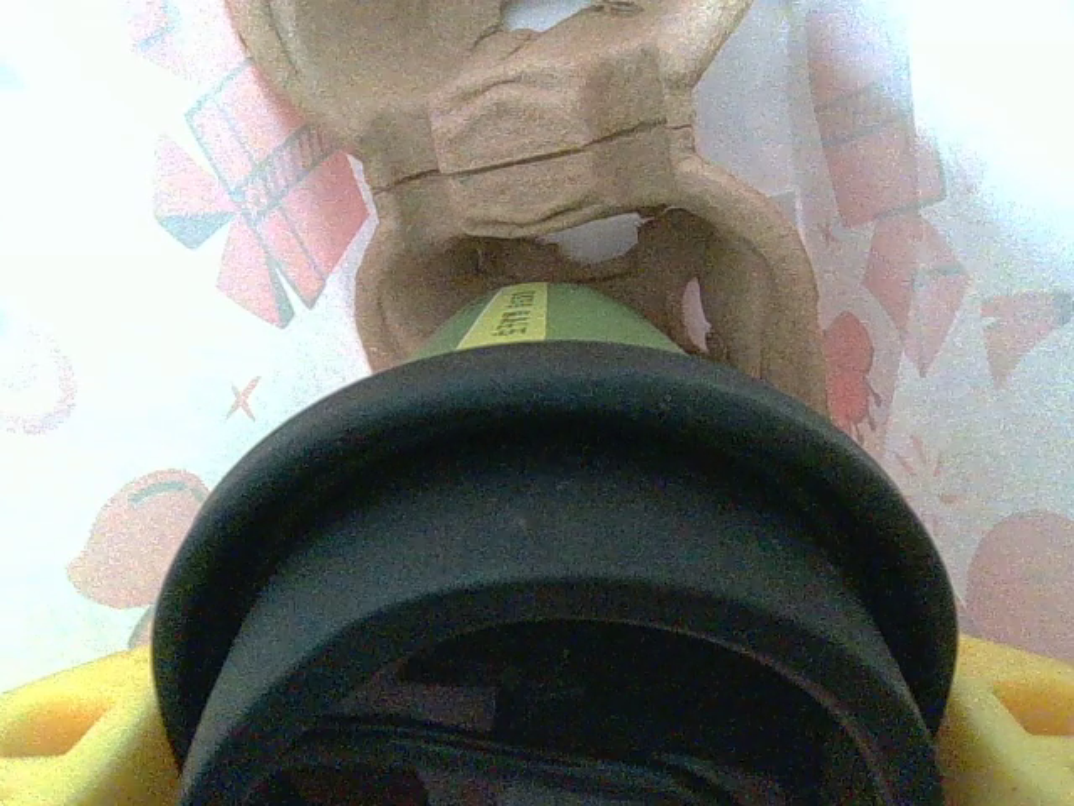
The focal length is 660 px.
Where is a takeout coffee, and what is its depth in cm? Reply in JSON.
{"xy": [554, 573], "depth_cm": 4.8}
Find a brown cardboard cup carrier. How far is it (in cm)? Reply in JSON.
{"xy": [554, 136], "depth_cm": 13.1}
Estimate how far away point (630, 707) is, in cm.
6.4
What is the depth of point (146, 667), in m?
0.07
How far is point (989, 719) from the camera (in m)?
0.06
